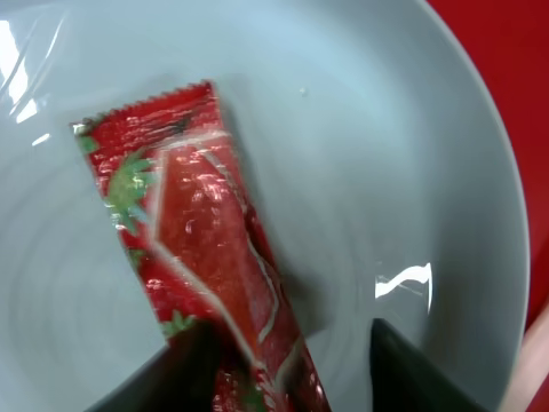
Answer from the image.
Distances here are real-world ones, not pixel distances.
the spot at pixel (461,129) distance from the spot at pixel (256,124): 2.2in
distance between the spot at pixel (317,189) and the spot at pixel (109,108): 2.3in
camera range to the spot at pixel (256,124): 3.9in
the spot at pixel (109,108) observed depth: 3.6in
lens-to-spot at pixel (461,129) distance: 4.0in
